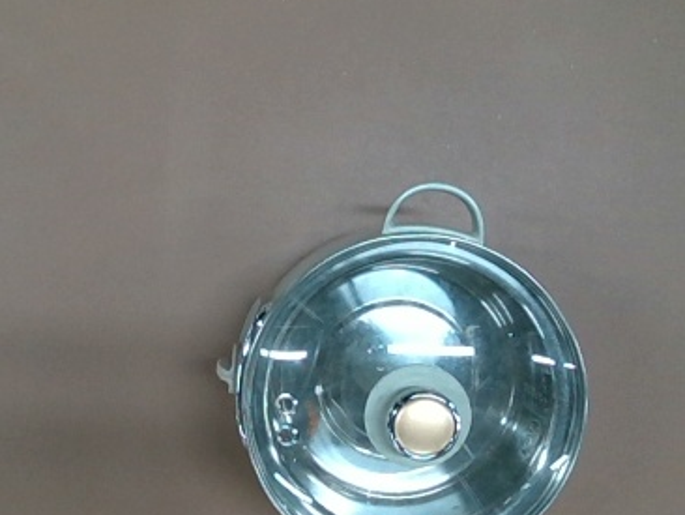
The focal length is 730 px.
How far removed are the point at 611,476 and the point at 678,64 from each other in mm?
359

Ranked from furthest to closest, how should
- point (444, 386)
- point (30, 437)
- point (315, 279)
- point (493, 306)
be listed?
point (30, 437), point (493, 306), point (315, 279), point (444, 386)

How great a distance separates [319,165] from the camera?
0.628 meters

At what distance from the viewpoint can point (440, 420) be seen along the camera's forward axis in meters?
0.447

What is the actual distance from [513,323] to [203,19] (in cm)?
35.8

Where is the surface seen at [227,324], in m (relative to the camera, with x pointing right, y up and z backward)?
(-0.101, -0.059, -0.626)

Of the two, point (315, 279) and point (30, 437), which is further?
point (30, 437)

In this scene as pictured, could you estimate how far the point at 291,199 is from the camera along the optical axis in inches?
24.69

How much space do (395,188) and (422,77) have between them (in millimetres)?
95

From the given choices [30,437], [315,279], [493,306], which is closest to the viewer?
[315,279]

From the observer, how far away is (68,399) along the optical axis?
0.620 metres

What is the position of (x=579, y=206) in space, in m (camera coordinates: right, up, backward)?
(0.202, 0.042, -0.637)

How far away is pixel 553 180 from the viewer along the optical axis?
25.04 inches

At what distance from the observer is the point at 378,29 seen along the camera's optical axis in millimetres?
629

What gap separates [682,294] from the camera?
64.2cm

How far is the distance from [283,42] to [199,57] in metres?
0.072

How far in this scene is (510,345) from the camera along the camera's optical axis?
1.841ft

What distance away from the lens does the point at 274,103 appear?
2.052 feet

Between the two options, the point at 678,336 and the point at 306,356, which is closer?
the point at 306,356

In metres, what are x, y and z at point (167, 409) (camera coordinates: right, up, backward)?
(-0.155, -0.134, -0.624)

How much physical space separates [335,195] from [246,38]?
0.152 meters

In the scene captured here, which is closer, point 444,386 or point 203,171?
point 444,386

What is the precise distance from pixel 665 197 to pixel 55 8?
1.784 feet
